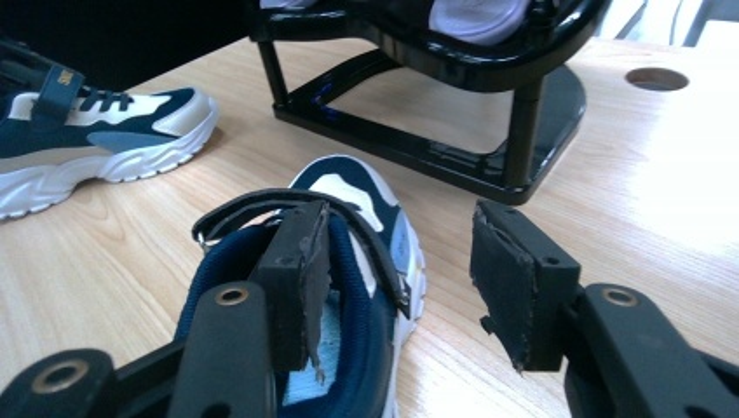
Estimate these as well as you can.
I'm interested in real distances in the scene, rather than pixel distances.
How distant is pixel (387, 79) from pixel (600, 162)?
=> Approx. 238 mm.
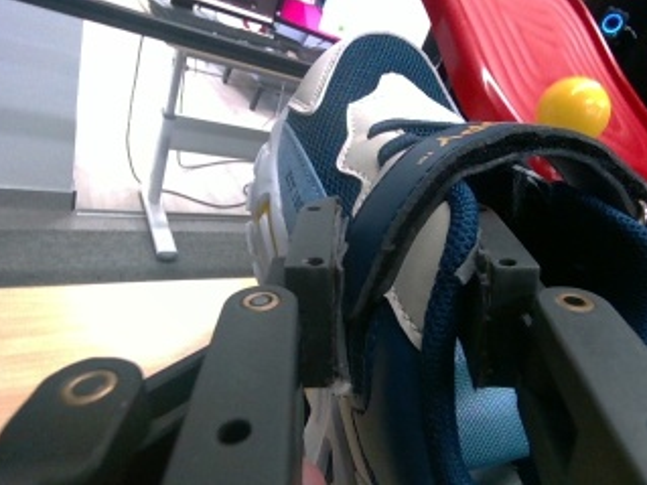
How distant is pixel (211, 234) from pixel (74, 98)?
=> Approx. 656 mm.
